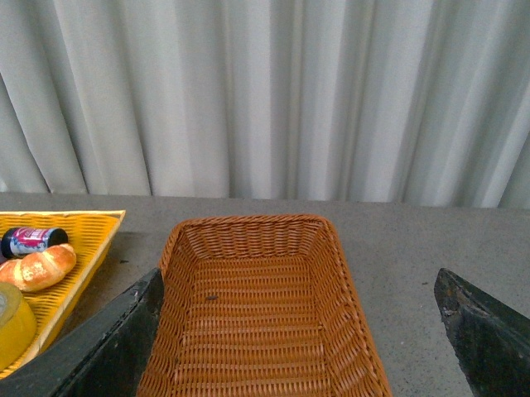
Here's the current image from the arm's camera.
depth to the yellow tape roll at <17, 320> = 36.5 cm.
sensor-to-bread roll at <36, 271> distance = 44.3 cm.
